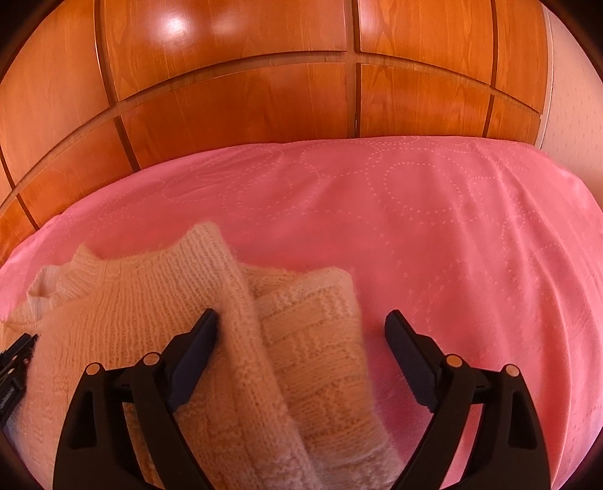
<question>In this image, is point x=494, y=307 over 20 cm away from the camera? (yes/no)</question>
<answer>No</answer>
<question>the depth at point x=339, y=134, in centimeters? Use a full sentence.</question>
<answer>The camera is separated from point x=339, y=134 by 38.7 cm.</answer>
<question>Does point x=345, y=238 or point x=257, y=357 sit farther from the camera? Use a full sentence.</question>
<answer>Checking point x=345, y=238 against point x=257, y=357, the farther from the camera turns out to be point x=345, y=238.</answer>
